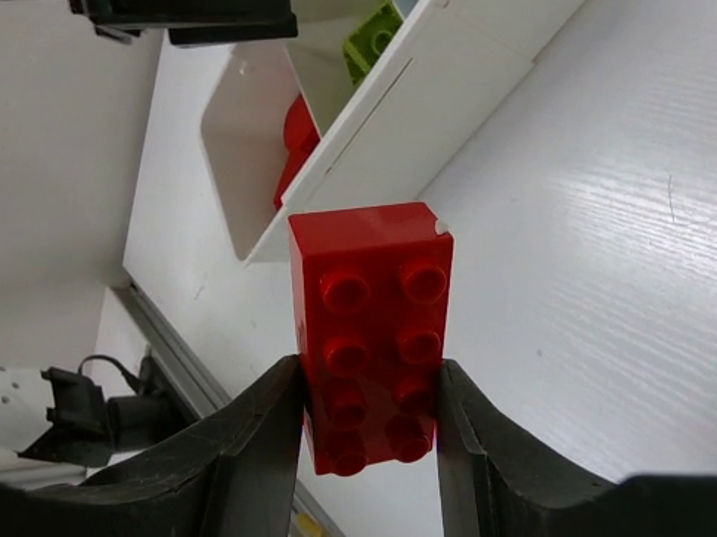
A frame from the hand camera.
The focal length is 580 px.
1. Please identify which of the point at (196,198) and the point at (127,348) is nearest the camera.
point at (196,198)
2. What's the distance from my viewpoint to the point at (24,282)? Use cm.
80.6
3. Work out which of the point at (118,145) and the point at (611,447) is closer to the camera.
point at (611,447)
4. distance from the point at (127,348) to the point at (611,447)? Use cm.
67.4
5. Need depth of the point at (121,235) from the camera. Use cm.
85.7
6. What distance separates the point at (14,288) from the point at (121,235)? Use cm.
15.4
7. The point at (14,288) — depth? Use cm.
80.2
